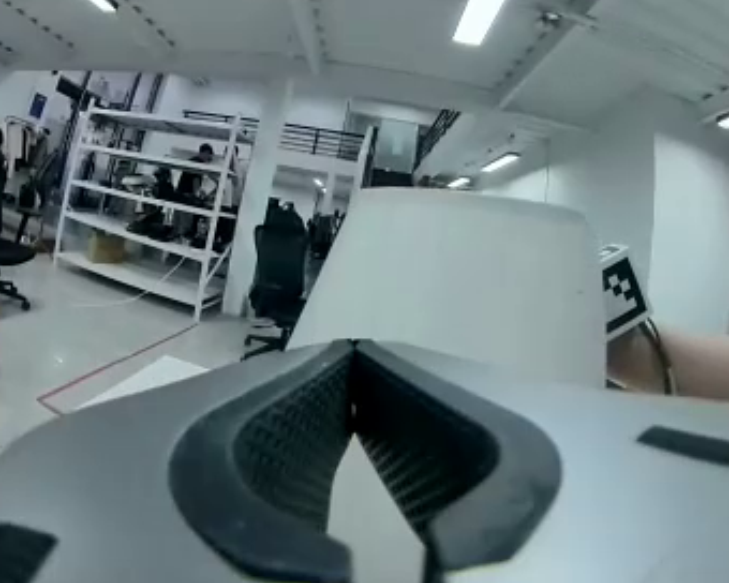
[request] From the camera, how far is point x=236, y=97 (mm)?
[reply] 4592
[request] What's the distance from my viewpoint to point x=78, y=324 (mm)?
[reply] 2050
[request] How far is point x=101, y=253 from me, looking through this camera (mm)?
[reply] 2975
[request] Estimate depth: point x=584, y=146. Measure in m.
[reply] 3.159
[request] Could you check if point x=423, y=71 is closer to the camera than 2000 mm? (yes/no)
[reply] no
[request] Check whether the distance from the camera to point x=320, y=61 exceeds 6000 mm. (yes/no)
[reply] no
